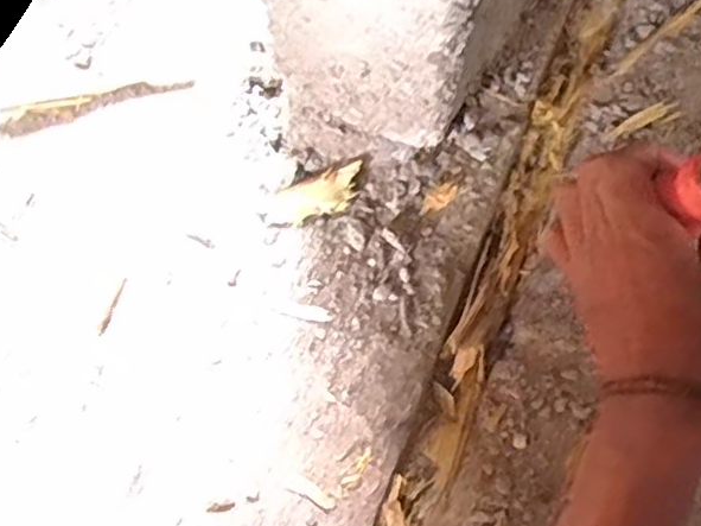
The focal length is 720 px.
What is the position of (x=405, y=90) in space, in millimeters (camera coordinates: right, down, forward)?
(30, -93, 391)

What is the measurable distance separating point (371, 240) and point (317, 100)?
0.327 ft

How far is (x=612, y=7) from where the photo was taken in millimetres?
545

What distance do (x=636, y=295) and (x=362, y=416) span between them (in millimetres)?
192

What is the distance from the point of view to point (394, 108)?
415mm

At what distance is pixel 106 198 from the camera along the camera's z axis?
0.498 metres

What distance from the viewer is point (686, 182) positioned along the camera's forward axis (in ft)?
1.043

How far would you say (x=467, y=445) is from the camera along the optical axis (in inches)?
18.62

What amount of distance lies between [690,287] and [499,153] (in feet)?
0.657

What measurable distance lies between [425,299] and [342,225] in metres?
0.075

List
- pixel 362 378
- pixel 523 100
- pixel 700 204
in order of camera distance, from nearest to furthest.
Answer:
pixel 700 204, pixel 362 378, pixel 523 100

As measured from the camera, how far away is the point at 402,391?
45.8 cm

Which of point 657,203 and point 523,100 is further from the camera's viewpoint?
point 523,100

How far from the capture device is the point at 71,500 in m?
0.450

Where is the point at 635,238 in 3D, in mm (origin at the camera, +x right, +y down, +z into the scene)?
(128, -11, 327)

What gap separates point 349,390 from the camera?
1.498 ft

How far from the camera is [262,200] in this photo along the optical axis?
48.9 cm

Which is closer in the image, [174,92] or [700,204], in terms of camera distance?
[700,204]

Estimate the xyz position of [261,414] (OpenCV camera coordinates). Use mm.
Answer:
(-56, 96, 456)

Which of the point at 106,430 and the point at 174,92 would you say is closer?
the point at 106,430

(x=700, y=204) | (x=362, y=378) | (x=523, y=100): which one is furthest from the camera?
(x=523, y=100)

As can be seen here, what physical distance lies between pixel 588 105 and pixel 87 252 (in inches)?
14.63

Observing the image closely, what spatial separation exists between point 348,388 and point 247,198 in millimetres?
146
